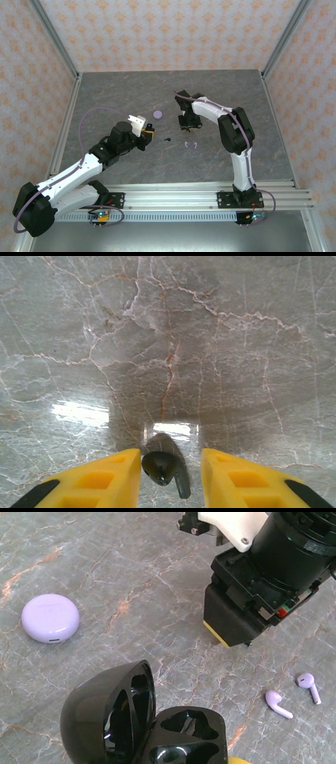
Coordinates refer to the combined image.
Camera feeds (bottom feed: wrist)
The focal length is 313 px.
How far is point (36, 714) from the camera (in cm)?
24.7
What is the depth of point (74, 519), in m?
0.376
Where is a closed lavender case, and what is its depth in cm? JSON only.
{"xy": [50, 618], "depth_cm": 27.2}
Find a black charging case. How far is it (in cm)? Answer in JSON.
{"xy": [183, 760], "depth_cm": 7.7}
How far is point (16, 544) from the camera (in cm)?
33.4
